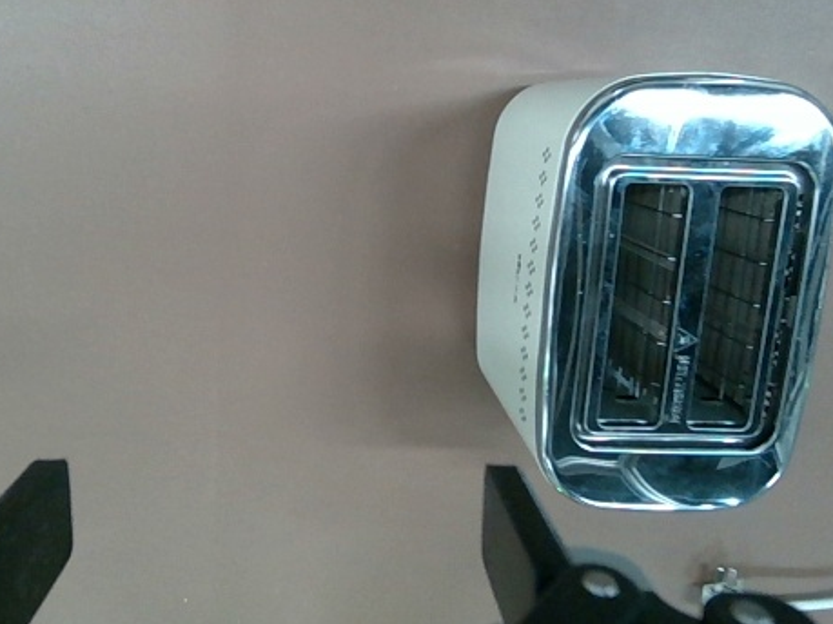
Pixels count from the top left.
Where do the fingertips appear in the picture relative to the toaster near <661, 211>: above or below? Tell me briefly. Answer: In the picture, the fingertips are below the toaster near <661, 211>.
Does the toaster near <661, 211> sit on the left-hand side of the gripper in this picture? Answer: No
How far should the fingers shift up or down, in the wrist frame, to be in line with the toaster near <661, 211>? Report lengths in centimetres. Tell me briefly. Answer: Around 4.1 centimetres up, I think.
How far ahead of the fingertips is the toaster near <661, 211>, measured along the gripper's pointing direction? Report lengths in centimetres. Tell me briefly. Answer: 22.2 centimetres more.
